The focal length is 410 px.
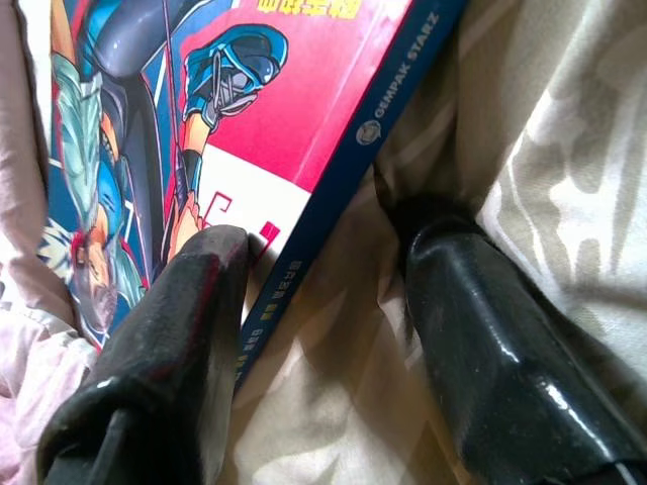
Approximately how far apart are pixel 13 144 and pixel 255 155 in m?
0.258

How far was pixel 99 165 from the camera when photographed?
7.78 inches

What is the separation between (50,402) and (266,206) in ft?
0.613

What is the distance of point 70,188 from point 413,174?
228 mm

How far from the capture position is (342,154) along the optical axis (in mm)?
78

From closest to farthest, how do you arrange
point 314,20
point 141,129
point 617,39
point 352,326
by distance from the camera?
1. point 617,39
2. point 314,20
3. point 352,326
4. point 141,129

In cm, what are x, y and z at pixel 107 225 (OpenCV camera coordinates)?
(-10.4, -0.7, 19.8)

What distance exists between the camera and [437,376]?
3.05 inches

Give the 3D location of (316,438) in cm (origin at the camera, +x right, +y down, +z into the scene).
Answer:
(-0.1, 5.2, 10.6)

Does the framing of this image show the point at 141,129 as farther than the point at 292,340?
Yes

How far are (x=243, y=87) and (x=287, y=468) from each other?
0.103m

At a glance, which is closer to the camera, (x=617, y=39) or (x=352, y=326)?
(x=617, y=39)

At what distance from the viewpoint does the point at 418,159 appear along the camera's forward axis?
89 mm

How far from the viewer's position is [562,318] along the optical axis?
70 millimetres

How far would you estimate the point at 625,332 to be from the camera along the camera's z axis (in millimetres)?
65

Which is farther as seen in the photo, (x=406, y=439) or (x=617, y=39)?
(x=406, y=439)

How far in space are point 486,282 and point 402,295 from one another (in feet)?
0.104

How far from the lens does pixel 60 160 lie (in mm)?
250

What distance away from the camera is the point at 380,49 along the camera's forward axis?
0.069m

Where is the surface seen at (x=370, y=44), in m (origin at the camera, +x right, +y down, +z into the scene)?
(0.009, -0.034, 0.070)

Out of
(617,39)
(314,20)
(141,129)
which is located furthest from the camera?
(141,129)

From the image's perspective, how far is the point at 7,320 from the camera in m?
0.259

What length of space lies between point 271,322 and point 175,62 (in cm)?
9.0
